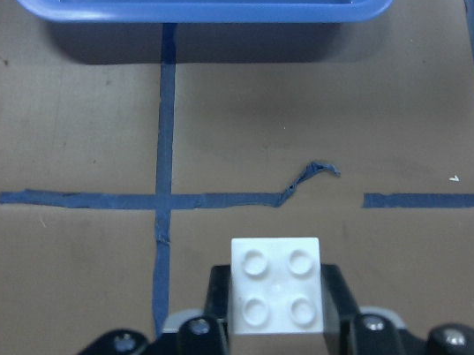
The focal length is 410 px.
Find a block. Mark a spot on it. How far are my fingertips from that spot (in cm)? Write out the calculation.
Where the fingertips would meet: pixel (274, 291), depth ≈ 16.0 cm
Block: pixel (274, 295), depth ≈ 14.5 cm
Forward = object depth − fingertip depth = 14.5 − 16.0 = -1.5 cm
Right of the fingertips ≈ -0.1 cm
Down from the fingertips ≈ -0.4 cm
Distance = √(forward² + right² + down²) = √((-1.5)² + (-0.1)² + (-0.4)²) = 1.6 cm
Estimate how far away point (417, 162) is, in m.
0.291
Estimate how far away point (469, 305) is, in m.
0.268
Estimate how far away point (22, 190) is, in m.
0.260
